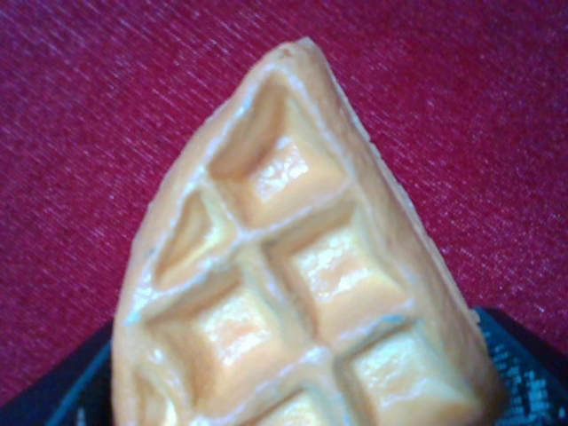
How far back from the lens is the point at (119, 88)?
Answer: ~125 mm
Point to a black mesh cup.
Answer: This photo doesn't show any black mesh cup.
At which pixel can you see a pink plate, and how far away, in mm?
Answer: I don't see a pink plate.
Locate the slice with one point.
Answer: (293, 267)
